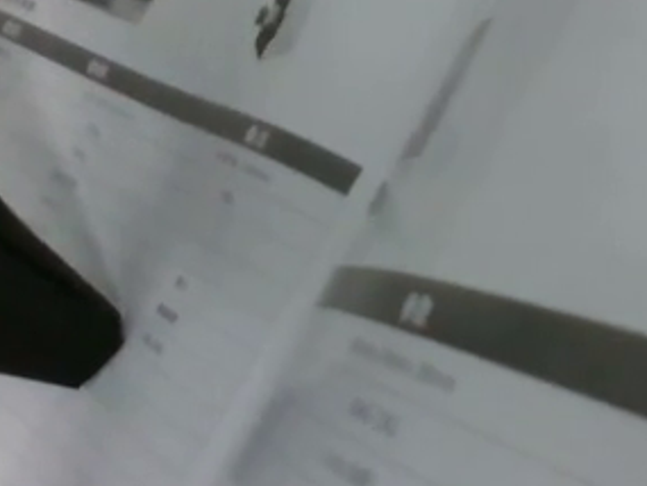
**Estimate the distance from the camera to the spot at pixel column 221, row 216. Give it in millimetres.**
The camera is 329mm from the spot at pixel column 221, row 216.

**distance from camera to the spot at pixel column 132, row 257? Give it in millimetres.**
I'd estimate 344mm.

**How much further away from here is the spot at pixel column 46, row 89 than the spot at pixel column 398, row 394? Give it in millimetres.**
131mm.

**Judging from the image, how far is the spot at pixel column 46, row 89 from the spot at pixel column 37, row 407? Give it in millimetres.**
It comes to 99mm.

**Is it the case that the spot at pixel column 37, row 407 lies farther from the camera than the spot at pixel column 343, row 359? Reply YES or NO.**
YES

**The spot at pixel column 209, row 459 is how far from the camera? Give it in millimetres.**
The camera is 302mm from the spot at pixel column 209, row 459.

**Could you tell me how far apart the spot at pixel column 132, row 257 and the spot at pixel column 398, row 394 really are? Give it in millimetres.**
I get 106mm.

